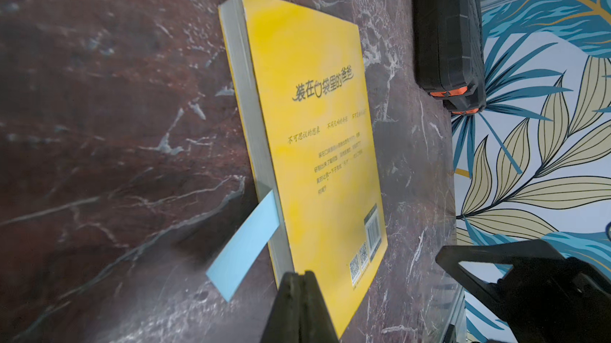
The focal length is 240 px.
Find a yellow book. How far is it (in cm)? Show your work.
Position in the image: (294, 49)
Opposite edges: (284, 1), (349, 320)
Apparent span = √((349 - 284)² + (320 - 1)²) = 326 px
Actual span ≈ 21.1 cm
Depth = focal length × actual span / apparent span = 240 × 21.1 / 326 = 15.5 cm
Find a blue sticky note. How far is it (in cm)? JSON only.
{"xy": [226, 272], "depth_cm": 11.3}
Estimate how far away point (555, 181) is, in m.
0.588
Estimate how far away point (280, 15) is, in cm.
14.0
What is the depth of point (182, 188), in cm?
11.3
